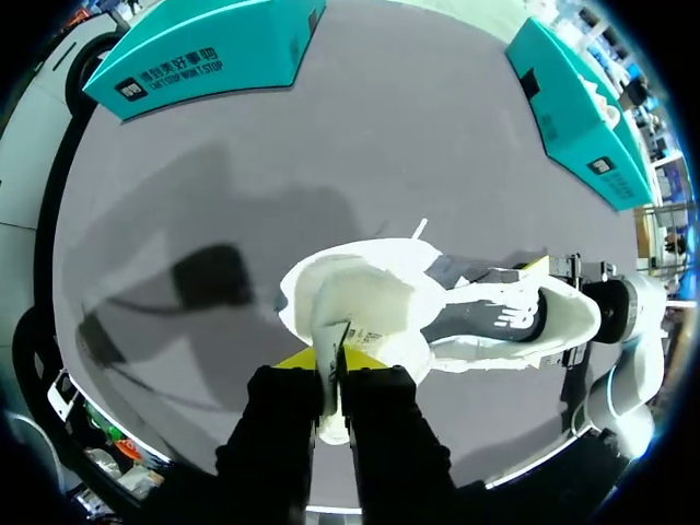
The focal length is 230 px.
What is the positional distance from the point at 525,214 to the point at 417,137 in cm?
17.4

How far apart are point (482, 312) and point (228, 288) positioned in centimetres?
25.1

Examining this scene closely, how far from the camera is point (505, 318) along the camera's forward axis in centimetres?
18.0

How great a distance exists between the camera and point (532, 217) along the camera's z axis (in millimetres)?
227

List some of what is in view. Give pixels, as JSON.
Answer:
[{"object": "thin white tongue", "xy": [366, 301]}]

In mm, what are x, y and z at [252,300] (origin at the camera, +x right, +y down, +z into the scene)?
(-90, 40, 223)

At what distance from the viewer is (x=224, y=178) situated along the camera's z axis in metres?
0.228

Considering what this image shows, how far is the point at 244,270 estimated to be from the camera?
224mm

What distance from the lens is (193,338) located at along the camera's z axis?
0.724 feet

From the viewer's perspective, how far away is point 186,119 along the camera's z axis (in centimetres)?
23.3

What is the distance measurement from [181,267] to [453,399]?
14.12 inches

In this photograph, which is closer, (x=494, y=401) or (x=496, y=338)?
(x=496, y=338)

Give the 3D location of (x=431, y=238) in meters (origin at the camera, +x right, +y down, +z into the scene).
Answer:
(0.094, -0.022, 0.226)

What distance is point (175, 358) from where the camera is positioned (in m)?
0.219

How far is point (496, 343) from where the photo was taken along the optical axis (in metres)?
0.184

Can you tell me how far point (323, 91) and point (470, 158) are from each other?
200mm
